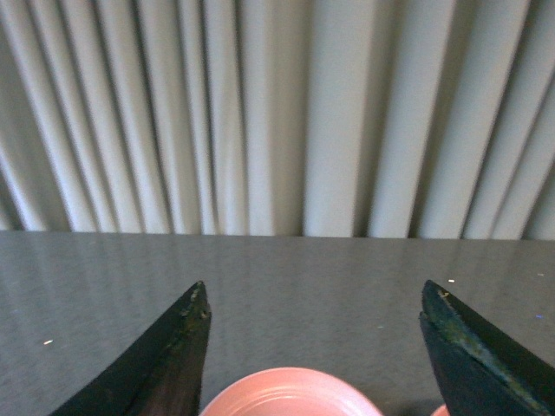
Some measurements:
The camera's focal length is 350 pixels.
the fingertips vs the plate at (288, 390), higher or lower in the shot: Higher.
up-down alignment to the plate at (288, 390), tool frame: Down 28 centimetres.
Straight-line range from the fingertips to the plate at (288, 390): 31 centimetres.
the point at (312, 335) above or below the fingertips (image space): Below.
